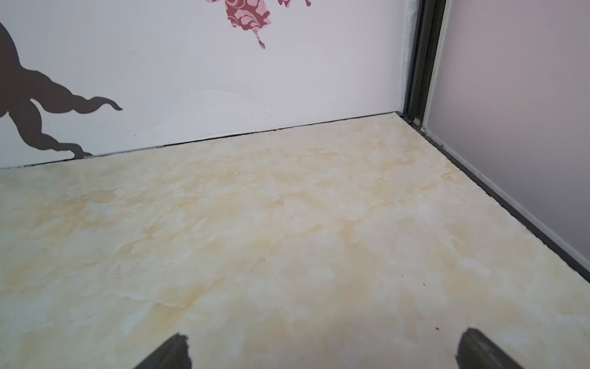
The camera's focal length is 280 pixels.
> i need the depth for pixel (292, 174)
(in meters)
0.355 m
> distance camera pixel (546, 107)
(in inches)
11.0 in
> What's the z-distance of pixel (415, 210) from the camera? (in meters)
0.283 m
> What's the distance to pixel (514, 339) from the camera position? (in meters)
0.176 m
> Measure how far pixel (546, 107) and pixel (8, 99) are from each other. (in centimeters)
68.3 cm
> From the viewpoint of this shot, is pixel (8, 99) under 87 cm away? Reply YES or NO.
YES
